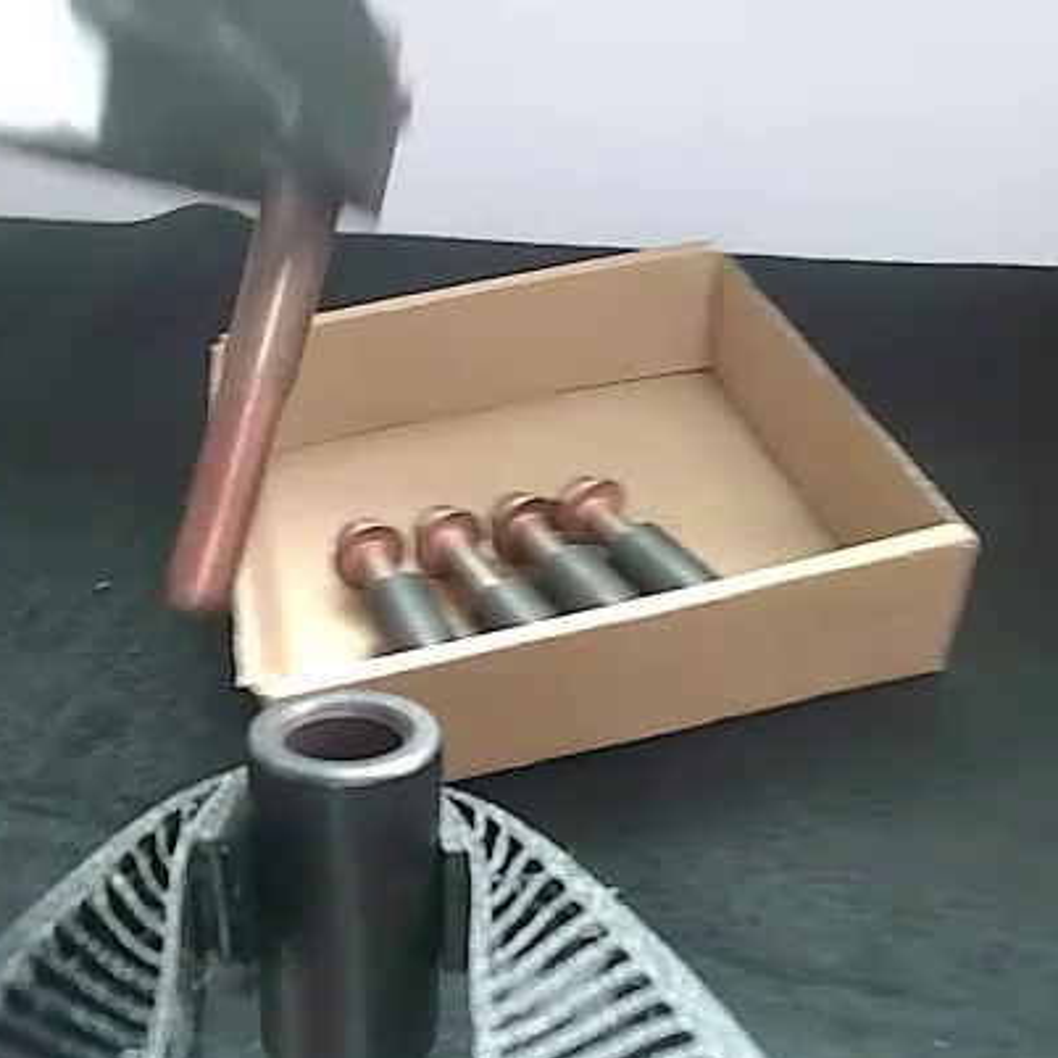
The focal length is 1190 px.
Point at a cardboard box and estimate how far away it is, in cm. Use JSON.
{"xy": [598, 672], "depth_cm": 26.0}
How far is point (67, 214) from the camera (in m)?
0.560
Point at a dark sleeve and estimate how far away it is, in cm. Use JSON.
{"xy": [340, 909], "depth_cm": 12.1}
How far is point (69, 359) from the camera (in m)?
0.465
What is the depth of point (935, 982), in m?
0.225
